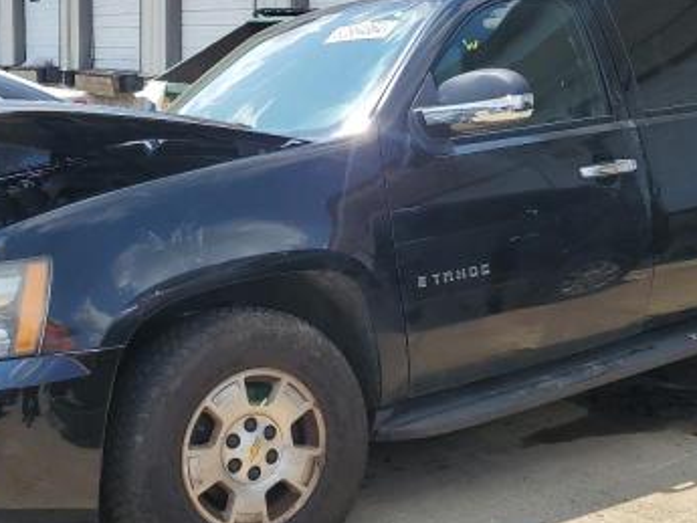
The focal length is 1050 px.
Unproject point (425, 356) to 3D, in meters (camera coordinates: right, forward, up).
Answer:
(0.25, 3.45, -0.31)

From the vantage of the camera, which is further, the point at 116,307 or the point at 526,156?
the point at 526,156

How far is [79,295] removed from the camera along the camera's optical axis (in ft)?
9.19

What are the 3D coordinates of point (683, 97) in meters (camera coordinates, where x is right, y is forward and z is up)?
(1.35, 4.28, 0.66)

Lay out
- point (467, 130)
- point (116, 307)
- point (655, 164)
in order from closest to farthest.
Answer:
1. point (116, 307)
2. point (467, 130)
3. point (655, 164)

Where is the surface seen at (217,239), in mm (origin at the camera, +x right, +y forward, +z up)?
(-374, 2984, 63)

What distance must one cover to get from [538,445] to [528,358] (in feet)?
2.23

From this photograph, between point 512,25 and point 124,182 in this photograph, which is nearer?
point 124,182

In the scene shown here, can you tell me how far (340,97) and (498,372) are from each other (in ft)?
3.64

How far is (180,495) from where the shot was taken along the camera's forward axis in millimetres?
2921

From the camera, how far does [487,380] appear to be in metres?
3.72

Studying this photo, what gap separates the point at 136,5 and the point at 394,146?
562 inches

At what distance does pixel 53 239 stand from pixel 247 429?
0.78 metres

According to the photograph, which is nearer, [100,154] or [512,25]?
[100,154]

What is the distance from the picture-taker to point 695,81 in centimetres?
436

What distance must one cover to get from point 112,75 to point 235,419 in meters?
14.2

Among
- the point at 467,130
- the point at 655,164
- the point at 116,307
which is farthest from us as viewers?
the point at 655,164

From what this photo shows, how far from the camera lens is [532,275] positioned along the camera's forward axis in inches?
145

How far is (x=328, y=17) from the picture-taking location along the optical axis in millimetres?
4308

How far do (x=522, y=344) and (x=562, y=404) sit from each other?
1.23 metres

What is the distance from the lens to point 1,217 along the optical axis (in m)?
3.01

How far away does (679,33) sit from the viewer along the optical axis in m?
4.38

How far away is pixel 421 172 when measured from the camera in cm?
341
